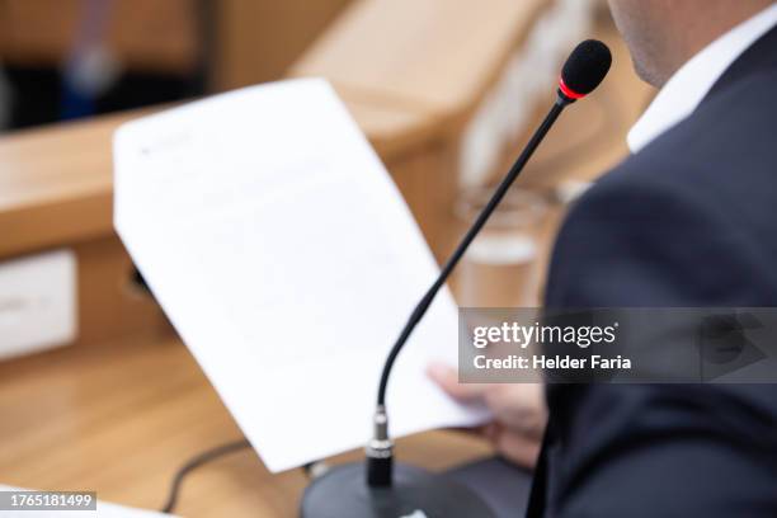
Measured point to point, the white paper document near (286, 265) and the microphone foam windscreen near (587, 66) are 0.34 m apart.
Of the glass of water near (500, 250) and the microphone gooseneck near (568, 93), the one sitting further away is the glass of water.
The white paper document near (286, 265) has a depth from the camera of 1.44 m.
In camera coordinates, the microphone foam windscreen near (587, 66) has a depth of 1.22 m.
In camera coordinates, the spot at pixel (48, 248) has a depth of 1.57 m.
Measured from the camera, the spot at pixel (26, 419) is 1.51 m away.
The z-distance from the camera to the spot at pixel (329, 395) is 1.38 m.
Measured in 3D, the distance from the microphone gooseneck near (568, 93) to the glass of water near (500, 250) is 0.59 m.
